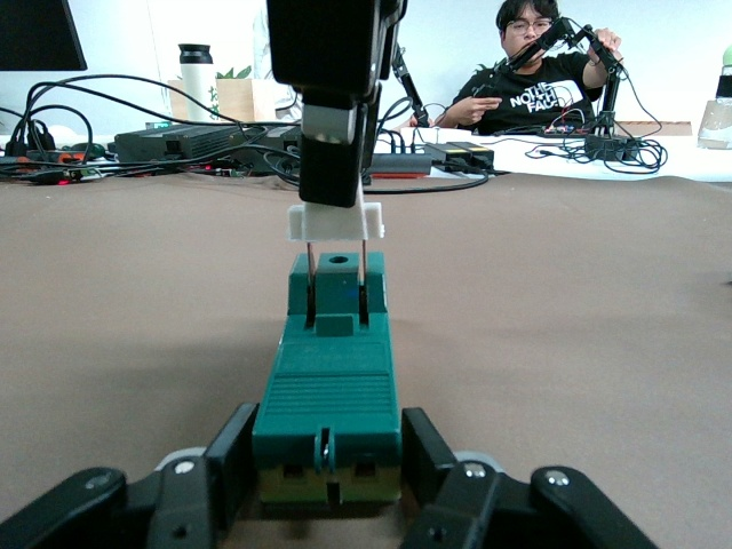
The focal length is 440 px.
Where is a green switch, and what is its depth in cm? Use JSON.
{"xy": [329, 390], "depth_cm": 14.2}
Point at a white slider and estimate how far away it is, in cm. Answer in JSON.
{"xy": [334, 223], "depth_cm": 17.4}
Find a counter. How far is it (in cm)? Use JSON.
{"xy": [573, 343], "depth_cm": 22.0}
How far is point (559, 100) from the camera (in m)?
1.779
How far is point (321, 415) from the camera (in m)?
0.132
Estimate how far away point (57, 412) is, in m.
0.176
